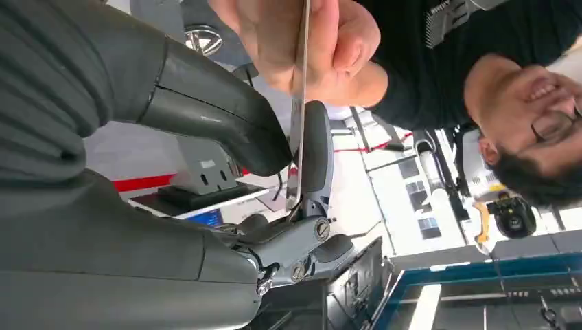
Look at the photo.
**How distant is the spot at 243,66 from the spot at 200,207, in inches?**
It's about 62.8in.

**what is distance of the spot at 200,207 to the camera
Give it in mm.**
1109mm, roughly.

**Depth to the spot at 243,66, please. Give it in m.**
The spot at 243,66 sits about 2.383m away.

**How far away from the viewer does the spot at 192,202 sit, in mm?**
Somewhere near 1141mm.

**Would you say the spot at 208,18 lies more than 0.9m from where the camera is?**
yep

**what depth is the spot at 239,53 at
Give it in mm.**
About 2156mm from the camera.

